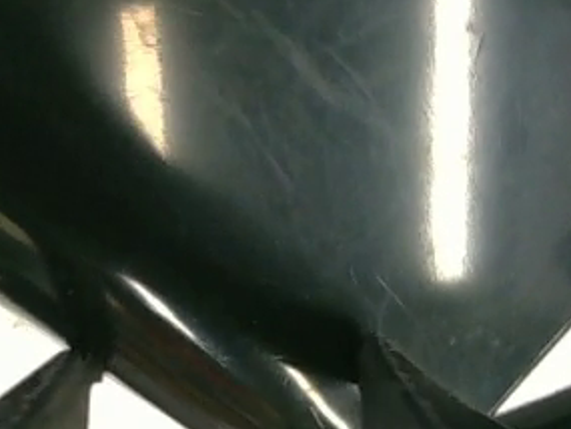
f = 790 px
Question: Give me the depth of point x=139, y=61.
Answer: The camera is 13.5 cm from point x=139, y=61.

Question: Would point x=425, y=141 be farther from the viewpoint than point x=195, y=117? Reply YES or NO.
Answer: YES

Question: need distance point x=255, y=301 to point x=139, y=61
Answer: roughly 5.0 cm

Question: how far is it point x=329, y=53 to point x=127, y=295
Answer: 6.0 cm or so.

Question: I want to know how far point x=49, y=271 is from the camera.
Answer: Close to 13.3 cm.

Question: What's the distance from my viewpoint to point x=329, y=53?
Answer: Maybe 15.3 cm.

